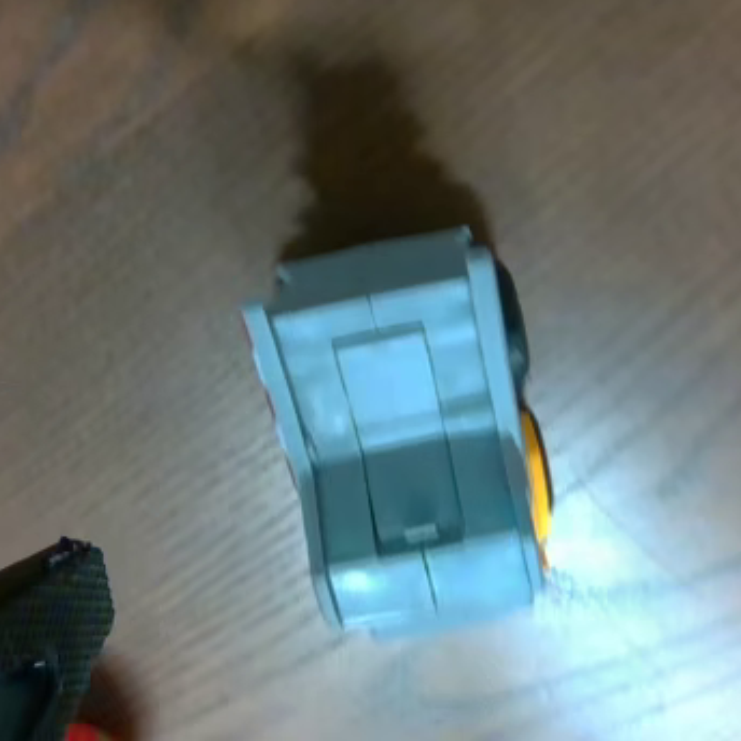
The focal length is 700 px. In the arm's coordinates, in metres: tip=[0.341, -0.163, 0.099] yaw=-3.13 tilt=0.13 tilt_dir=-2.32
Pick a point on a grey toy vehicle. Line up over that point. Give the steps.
Grey toy vehicle: at (388, 332)
Spot straight below the gripper: (409, 455)
Error right in the picture ≈ -0.003 m
Error up in the picture ≈ 0.024 m
Picture right, in the arm's axes = (cos(yaw), sin(yaw)) = (cos(-3.13), sin(-3.13)) = (-1.000, -0.012)
Picture up, in the arm's axes = (-sin(yaw), cos(yaw)) = (0.012, -1.000)
Move = error right · picture right + error up · picture up = -0.003 · (-1.000, -0.012) + 0.024 · (0.012, -1.000) = (0.003, -0.024) m
Goal = tip + move = (0.341, -0.163) + (0.003, -0.024) = (0.344, -0.187) m
Distance to move = √(0.003² + (-0.024)²) = 0.024 m
Lined up before the move (within 0.02 m)? 0.024 ≥ 0.02, so no
